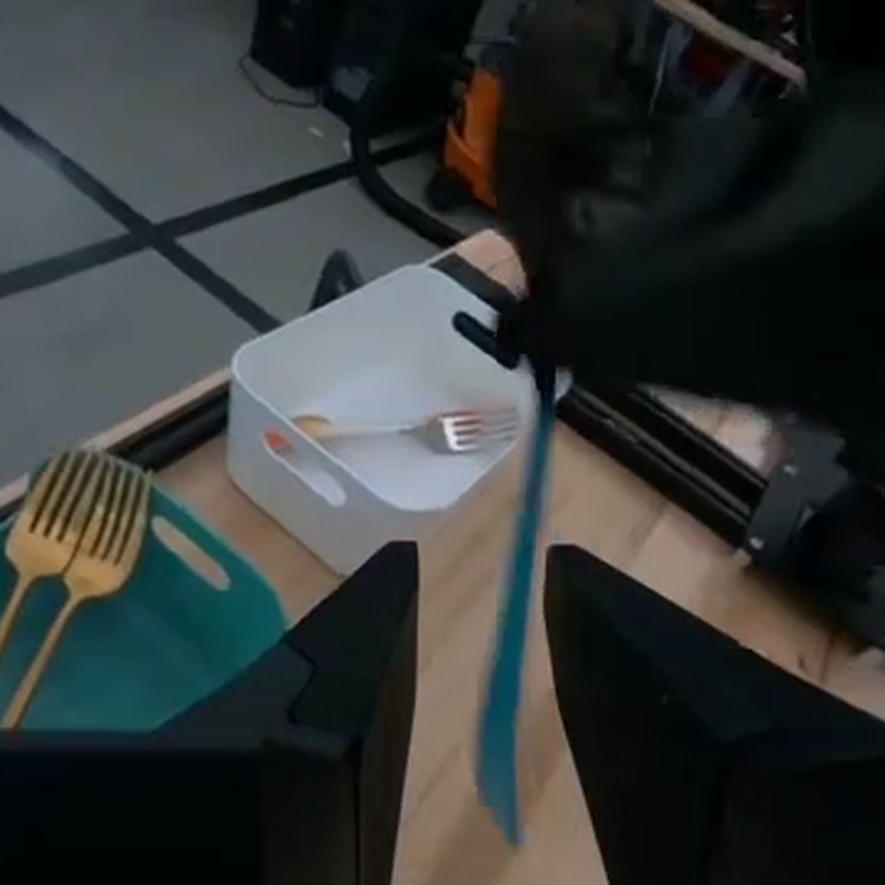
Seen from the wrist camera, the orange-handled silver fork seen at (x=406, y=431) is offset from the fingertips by 2.2 centimetres left.
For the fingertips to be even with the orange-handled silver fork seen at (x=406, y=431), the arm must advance 41.3 centimetres.
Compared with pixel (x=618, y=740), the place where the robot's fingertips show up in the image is higher.
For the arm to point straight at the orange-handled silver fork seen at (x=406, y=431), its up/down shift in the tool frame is 11.6 centimetres down.
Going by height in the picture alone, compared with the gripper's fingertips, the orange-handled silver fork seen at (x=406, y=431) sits higher.
